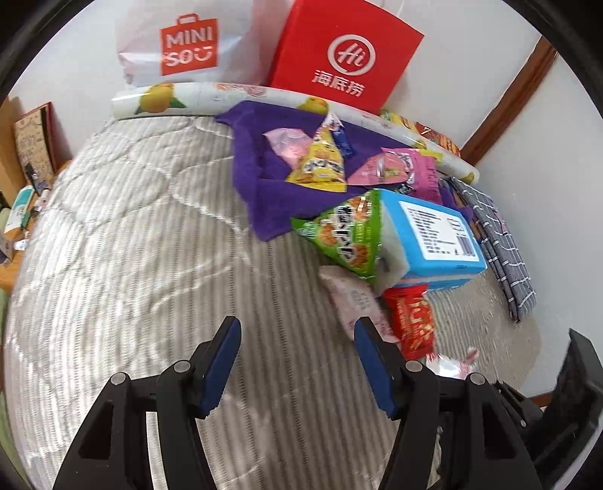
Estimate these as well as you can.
Please report the distance between the lens and pixel (185, 307).
5.9 in.
Distance from camera to pixel (367, 390): does it exceed 4 in?
Yes.
Camera distance of pixel (341, 271)?
7.5 in.
Measure how far pixel (367, 390) and pixel (197, 250) are from each other.
7.0 in.
Camera-to-pixel (147, 255) range?
6.3 in.
I need to know which of pixel (286, 387) and pixel (143, 233) is farther from the camera.
Pixel (143, 233).
Say the depth of pixel (197, 250).
7.0 in.
Find the real distance, not the image one, between pixel (341, 271) and pixel (147, 255).
6.4 in.
